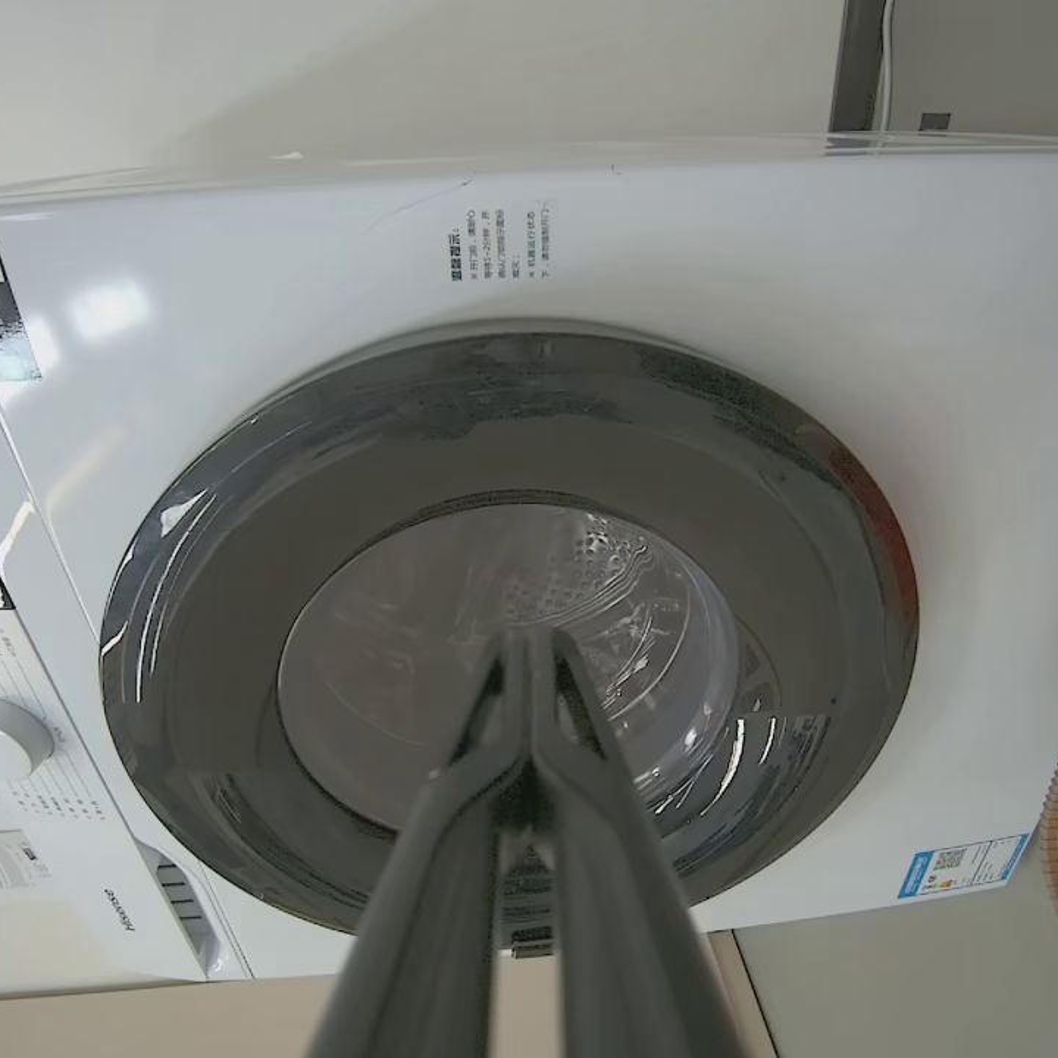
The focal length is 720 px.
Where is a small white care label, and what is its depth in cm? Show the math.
Location: (957, 869)
Opposite edges: (905, 877), (1019, 857)
Span in the image = √((1019 - 905)² + (877 - 857)²) = 116 px
True span ≈ 9.5 cm
Depth = focal length × true span / span in the image = 720 × 9.5 / 116 = 59.0 cm
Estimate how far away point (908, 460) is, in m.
0.380
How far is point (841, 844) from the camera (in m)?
0.557
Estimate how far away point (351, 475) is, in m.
0.333
